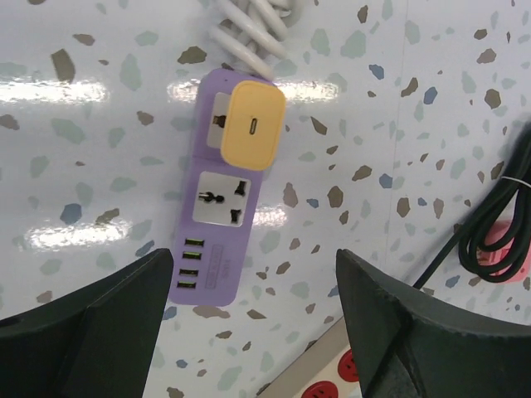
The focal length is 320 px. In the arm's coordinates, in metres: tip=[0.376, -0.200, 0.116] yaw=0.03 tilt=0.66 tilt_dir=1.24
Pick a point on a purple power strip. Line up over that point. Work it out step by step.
Purple power strip: pixel (217, 191)
Going straight down, the gripper lands at: (228, 214)
Error right in the picture ≈ -0.007 m
Error up in the picture ≈ 0.016 m
Picture right, in the arm's axes = (cos(yaw), sin(yaw)) = (cos(0.03), sin(0.03)) = (1.000, 0.030)
Picture up, in the arm's axes = (-sin(yaw), cos(yaw)) = (-0.030, 1.000)
Move = error right * picture right + error up * picture up = -0.007 * (1.000, 0.030) + 0.016 * (-0.030, 1.000) = (-0.007, 0.016) m
Goal = tip + move = (0.376, -0.200) + (-0.007, 0.016) = (0.369, -0.184) m
Length of the move = sqrt((-0.007)^2 + 0.016^2) = 0.017 m
Already lined up (within 0.02 m)? 0.017 < 0.02, so yes
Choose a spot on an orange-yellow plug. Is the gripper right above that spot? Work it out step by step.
Orange-yellow plug: pixel (251, 124)
Going straight down, the gripper lands at: (228, 214)
Error right in the picture ≈ 0.006 m
Error up in the picture ≈ 0.058 m
Picture right, in the arm's axes = (cos(yaw), sin(yaw)) = (cos(0.03), sin(0.03)) = (1.000, 0.030)
Picture up, in the arm's axes = (-sin(yaw), cos(yaw)) = (-0.030, 1.000)
Move = error right * picture right + error up * picture up = 0.006 * (1.000, 0.030) + 0.058 * (-0.030, 1.000) = (0.004, 0.058) m
Goal = tip + move = (0.376, -0.200) + (0.004, 0.058) = (0.380, -0.142) m
Length of the move = sqrt(0.004^2 + 0.058^2) = 0.058 m
Lined up (within 0.02 m)? 0.058 >= 0.02, so no
